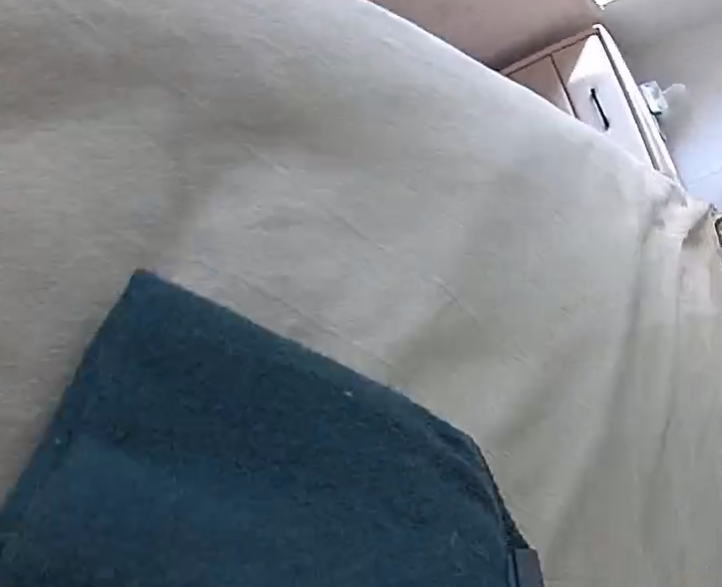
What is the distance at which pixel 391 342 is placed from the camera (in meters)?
0.212

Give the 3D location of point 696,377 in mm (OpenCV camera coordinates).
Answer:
(397, 91, 642)

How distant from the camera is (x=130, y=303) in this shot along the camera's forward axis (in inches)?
5.16

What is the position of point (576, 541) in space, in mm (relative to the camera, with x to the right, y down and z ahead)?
(106, 122, 271)

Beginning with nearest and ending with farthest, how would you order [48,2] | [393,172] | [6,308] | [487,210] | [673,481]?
[6,308] → [48,2] → [393,172] → [487,210] → [673,481]

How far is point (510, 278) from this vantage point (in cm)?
30.2

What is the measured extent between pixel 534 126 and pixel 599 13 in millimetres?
1336

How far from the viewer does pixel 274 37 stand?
0.221 m

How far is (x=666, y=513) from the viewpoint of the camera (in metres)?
0.407

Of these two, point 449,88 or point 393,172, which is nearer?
point 393,172

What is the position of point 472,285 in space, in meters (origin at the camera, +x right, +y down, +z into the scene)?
(0.049, -0.004, 0.270)

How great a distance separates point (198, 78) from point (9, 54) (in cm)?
6.5

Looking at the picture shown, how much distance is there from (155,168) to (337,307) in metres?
0.073

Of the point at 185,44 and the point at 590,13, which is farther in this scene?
the point at 590,13

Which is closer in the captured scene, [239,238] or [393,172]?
[239,238]

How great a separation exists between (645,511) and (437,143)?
28.3 cm

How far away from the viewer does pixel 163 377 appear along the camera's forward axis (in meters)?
0.115

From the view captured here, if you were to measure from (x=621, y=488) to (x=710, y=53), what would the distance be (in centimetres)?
187.5

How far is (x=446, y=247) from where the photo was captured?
262mm

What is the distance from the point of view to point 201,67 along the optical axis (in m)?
0.187

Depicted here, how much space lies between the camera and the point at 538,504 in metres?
0.252

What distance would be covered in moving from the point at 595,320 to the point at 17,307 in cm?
35.8

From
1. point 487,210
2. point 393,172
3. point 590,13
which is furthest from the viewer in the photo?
point 590,13
